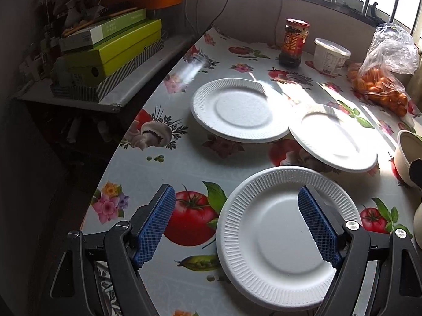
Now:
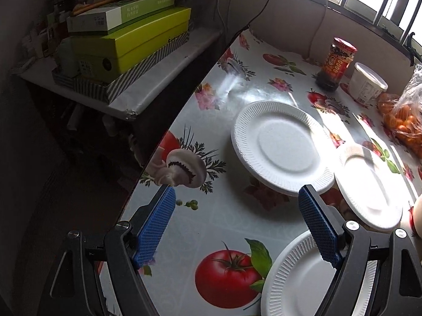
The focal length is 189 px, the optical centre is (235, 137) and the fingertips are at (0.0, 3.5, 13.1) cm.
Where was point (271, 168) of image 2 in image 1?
[225, 125]
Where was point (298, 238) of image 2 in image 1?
[251, 177]
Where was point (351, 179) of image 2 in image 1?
[310, 131]
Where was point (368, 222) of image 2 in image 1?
[334, 165]
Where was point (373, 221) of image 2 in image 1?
[340, 164]
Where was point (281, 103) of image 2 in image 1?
[238, 79]
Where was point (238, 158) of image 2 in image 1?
[196, 121]
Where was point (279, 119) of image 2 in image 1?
[236, 91]
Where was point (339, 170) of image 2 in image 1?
[295, 124]
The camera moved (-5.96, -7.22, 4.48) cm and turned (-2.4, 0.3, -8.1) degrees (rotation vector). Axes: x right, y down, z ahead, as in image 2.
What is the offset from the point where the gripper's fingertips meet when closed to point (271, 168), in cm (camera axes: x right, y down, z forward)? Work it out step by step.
Match in image 1: (225, 125)
Lens distortion: small
Corrected for the turn = (225, 125) rotated by (2.4, -0.3, 8.1) degrees = (226, 116)
Parallax in y = 116 - 168 = -52 px
Pixels from centre = 116 - 137 = -21 px
Depth = (focal length * move down - pixels from centre * move ahead) / parallax = (189 * (-7.22) - (-21) * 4.48) / (-52) = (-1364.58 - (-94.08)) / (-52) = -1270.5 / (-52) = 24.4 cm
Right of the camera: about 4.8 cm
Down from the camera: about 4.0 cm
From the fingertips = (right, down, depth) - fingertips = (4.8, 4.0, 24.4) - (0.0, 3.5, 13.1) = (4.8, 0.5, 11.3) cm
Would closing now pinch that exact spot? no
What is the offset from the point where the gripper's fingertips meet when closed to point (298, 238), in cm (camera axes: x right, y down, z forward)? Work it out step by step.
Match in image 1: (251, 177)
Lens distortion: too large to triangulate
Estimated depth: about 18.1 cm
Right of the camera: about 7.2 cm
Down from the camera: about 11.4 cm
From the fingertips = (right, down, depth) - fingertips = (7.2, 11.4, 18.1) - (0.0, 3.5, 13.1) = (7.2, 7.9, 5.0) cm
Would closing now pinch that exact spot? no
